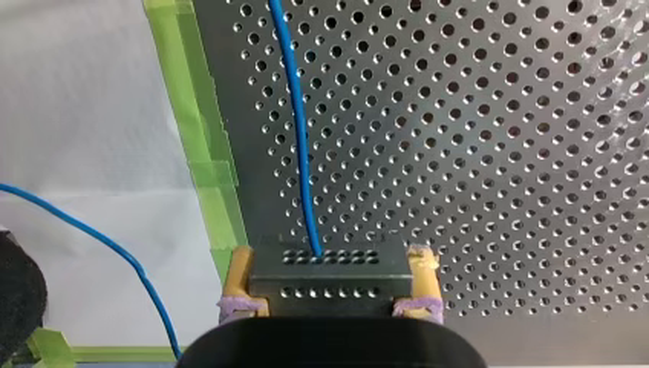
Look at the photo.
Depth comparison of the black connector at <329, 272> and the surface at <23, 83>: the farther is the surface at <23, 83>.
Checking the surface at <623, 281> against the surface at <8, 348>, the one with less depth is the surface at <623, 281>.
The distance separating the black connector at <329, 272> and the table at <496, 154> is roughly 282mm.
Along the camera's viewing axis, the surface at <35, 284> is 530mm out.
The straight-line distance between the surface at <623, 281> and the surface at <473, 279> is 119mm.
